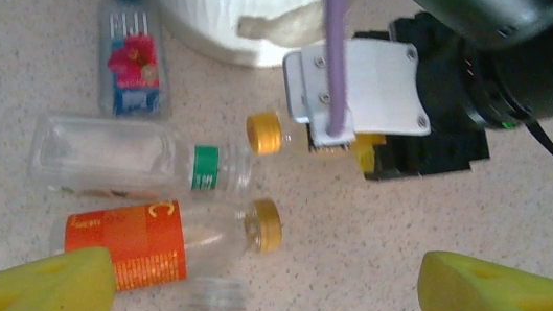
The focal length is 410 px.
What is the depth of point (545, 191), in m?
0.39
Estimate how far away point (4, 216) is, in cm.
32.0
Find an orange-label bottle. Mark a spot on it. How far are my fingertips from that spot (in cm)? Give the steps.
Where the fingertips would meet: pixel (264, 271), depth ≈ 9.3 cm
Orange-label bottle: pixel (141, 235), depth ≈ 27.1 cm
Ahead = object depth − fingertip depth = 27.1 − 9.3 = 17.8 cm
Right of the fingertips ≈ -8.0 cm
Down from the fingertips ≈ 4.1 cm
Distance = √(ahead² + right² + down²) = √(17.8² + (-8.0)² + 4.1²) = 19.9 cm
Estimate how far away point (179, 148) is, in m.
0.31
